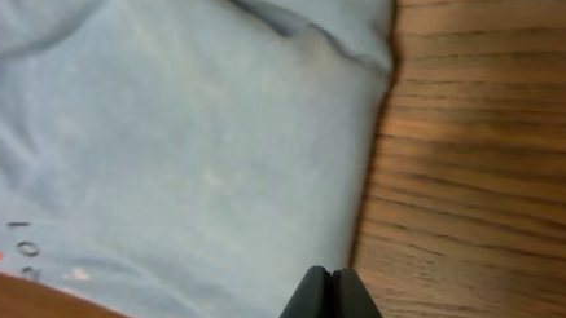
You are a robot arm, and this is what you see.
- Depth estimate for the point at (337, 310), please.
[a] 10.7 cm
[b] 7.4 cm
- [b] 7.4 cm
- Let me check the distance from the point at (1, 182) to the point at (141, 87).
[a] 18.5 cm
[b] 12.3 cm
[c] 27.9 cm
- [b] 12.3 cm
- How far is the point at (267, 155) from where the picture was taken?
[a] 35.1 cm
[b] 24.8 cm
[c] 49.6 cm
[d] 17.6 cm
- [d] 17.6 cm
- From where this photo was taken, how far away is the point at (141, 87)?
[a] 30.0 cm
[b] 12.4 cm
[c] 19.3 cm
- [c] 19.3 cm
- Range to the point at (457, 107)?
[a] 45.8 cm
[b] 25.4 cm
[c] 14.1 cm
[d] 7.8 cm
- [c] 14.1 cm
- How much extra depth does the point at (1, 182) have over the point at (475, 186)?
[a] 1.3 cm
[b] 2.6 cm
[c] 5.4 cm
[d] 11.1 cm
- [d] 11.1 cm
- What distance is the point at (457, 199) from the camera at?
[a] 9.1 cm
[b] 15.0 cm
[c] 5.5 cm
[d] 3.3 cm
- [b] 15.0 cm
